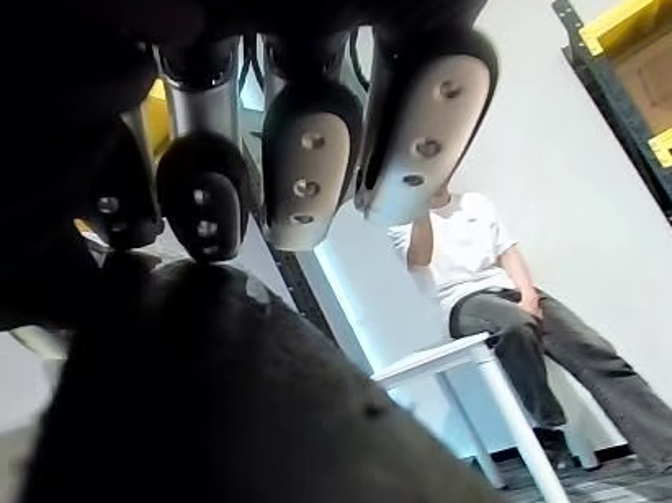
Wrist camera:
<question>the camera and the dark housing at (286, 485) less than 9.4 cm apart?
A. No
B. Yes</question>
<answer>B. Yes</answer>
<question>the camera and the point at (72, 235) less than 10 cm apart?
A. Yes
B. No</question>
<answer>A. Yes</answer>
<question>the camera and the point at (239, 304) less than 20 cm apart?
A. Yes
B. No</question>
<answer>A. Yes</answer>
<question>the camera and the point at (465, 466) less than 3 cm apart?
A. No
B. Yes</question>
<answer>A. No</answer>
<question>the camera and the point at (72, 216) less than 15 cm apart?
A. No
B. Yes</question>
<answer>B. Yes</answer>
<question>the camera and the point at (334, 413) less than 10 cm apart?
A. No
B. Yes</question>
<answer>B. Yes</answer>
